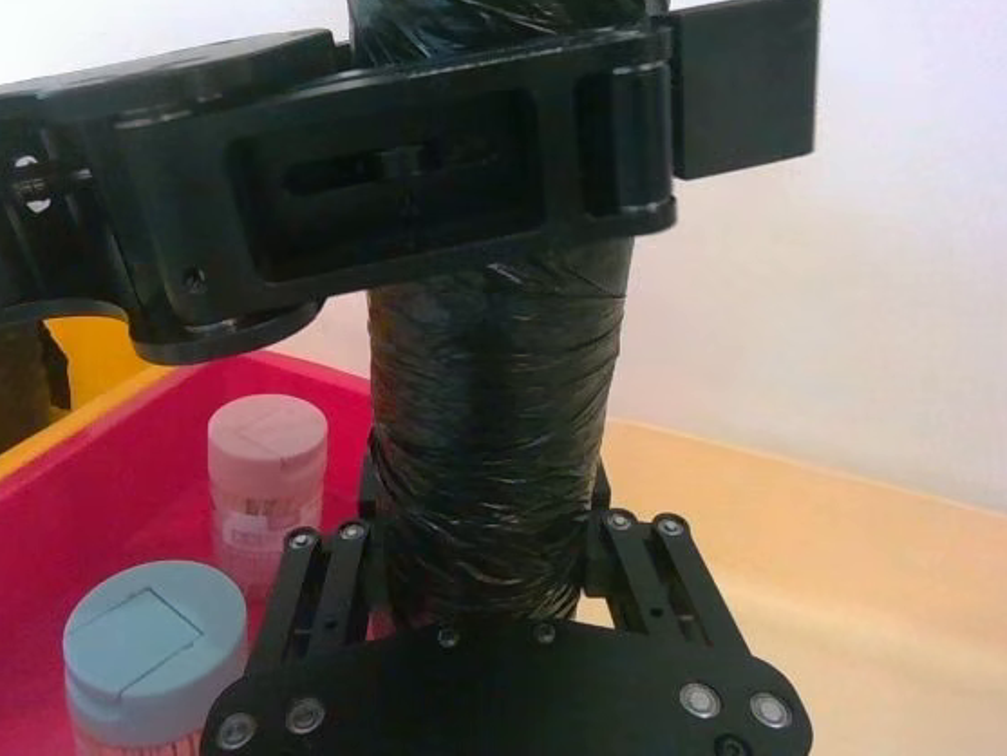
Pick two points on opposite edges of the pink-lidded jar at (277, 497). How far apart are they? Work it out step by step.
Actual size ≈ 4.4 cm
Endpoints: (212, 497), (320, 497)
Size in pixels = 320 - 212 = 108 px
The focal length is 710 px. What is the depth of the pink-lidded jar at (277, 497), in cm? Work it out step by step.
Distance from the camera = focal length · actual size / size in pixels = 710 · 4.4 / 108 = 28.9 cm
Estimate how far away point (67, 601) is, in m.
0.297
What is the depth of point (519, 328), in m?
0.113
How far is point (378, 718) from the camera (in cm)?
9.9
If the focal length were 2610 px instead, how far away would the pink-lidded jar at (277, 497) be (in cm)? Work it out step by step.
Distance from the camera = focal length · actual size / size in pixels = 2610 · 4.4 / 108 = 106.3 cm
